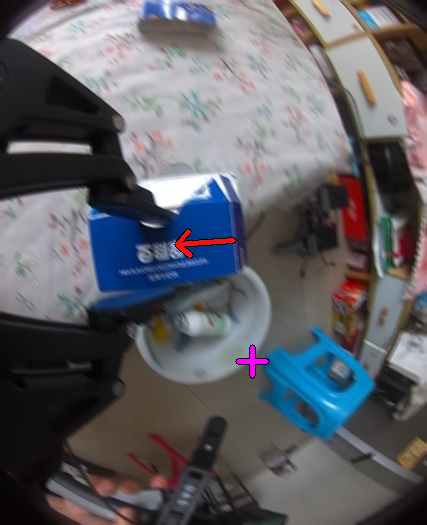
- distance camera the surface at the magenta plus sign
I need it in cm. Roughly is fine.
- ~77 cm
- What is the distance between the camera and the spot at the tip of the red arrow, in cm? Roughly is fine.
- ~11 cm
